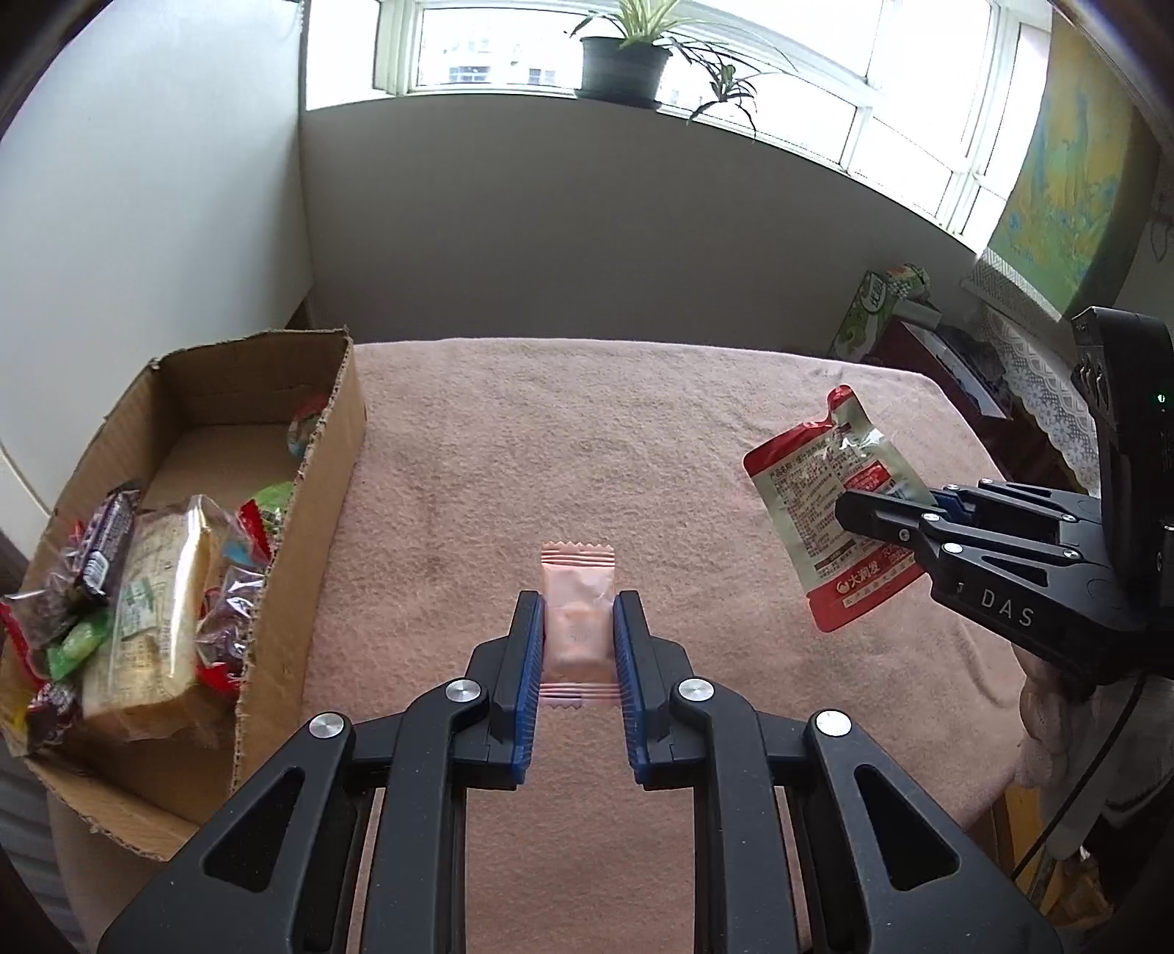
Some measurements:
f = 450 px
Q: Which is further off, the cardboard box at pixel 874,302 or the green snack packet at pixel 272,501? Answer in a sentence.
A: Between the cardboard box at pixel 874,302 and the green snack packet at pixel 272,501, the one lying at greater depth is the cardboard box.
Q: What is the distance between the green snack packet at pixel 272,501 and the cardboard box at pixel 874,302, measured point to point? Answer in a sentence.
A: The real-world distance between the green snack packet at pixel 272,501 and the cardboard box at pixel 874,302 is approximately 108.5 cm.
